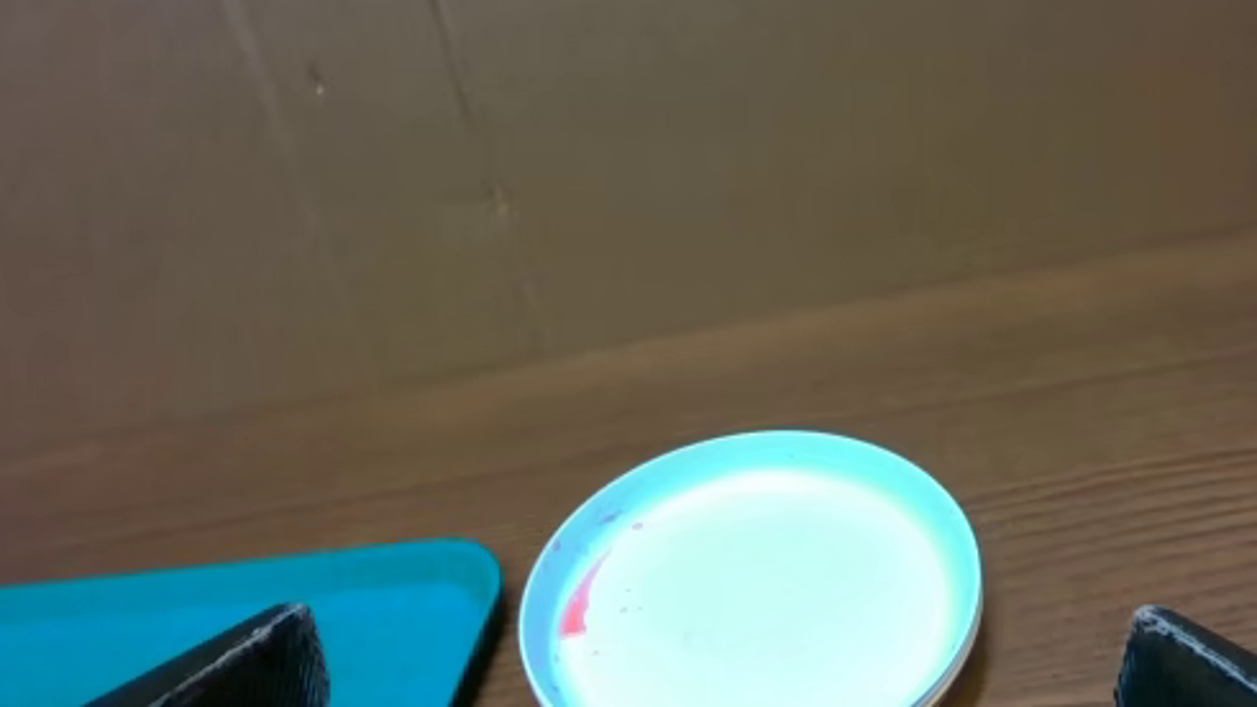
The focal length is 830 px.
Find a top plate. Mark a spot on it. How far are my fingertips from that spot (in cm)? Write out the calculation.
Where the fingertips would meet: pixel (715, 650), depth ≈ 9.5 cm
Top plate: pixel (764, 605), depth ≈ 34.3 cm
Forward = object depth − fingertip depth = 34.3 − 9.5 = 24.8 cm
Right of the fingertips ≈ 2.0 cm
Down from the fingertips ≈ 7.3 cm
Total distance = √(forward² + right² + down²) = √(24.8² + 2.0² + 7.3²) = 25.9 cm
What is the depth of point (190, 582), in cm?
45.0
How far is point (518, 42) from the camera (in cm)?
56.0
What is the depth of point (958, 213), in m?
0.60
